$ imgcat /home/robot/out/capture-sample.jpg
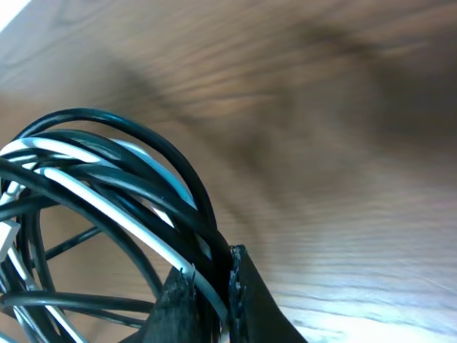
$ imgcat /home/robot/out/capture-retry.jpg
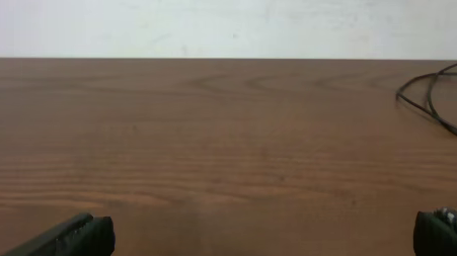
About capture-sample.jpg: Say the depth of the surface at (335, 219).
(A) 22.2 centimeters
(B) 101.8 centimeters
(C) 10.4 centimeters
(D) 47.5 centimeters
A
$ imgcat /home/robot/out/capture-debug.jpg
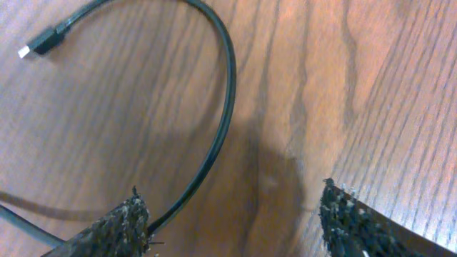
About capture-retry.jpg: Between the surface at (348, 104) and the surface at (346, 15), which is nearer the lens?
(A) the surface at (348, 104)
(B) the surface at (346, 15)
A
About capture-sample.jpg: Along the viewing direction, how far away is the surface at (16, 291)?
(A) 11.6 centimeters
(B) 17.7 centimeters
A
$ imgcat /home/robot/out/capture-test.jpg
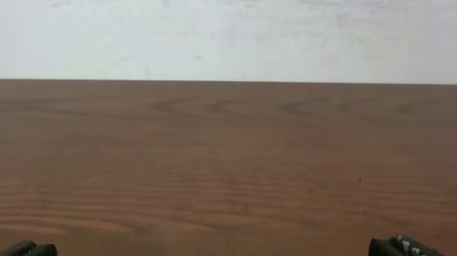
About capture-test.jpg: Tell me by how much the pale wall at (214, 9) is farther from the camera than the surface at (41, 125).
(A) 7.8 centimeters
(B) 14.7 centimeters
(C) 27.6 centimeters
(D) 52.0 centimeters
A
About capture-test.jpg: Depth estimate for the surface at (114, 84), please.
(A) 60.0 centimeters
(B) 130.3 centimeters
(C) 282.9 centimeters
A
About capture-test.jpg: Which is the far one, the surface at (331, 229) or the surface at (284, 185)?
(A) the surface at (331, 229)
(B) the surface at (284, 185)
B
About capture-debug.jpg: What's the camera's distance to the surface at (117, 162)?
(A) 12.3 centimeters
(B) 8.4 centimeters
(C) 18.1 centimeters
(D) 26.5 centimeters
A
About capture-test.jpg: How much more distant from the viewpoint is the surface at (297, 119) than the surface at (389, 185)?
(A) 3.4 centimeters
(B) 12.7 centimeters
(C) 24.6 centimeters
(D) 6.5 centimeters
B
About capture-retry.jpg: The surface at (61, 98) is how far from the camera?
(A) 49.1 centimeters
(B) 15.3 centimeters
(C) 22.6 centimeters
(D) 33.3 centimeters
A
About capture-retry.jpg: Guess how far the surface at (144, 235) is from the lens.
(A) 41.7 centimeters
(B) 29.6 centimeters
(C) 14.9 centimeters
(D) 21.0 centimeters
B
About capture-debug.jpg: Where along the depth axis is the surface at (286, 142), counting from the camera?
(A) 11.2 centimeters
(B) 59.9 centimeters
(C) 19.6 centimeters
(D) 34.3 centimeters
A
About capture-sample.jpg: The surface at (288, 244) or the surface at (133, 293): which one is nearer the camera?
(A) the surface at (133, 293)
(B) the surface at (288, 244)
B
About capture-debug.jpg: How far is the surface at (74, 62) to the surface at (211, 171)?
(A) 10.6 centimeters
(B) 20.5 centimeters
A
